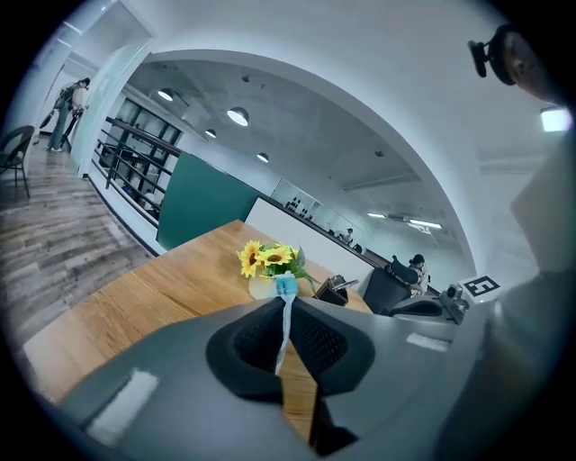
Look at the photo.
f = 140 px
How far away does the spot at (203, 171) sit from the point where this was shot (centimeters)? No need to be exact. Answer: 84cm
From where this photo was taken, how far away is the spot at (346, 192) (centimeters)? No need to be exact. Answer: 535cm
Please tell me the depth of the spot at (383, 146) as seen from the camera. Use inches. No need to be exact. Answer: 93in
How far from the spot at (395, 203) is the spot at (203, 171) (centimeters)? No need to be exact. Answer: 548cm
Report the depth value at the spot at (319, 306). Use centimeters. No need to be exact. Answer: 9cm
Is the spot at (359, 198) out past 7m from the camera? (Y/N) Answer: N
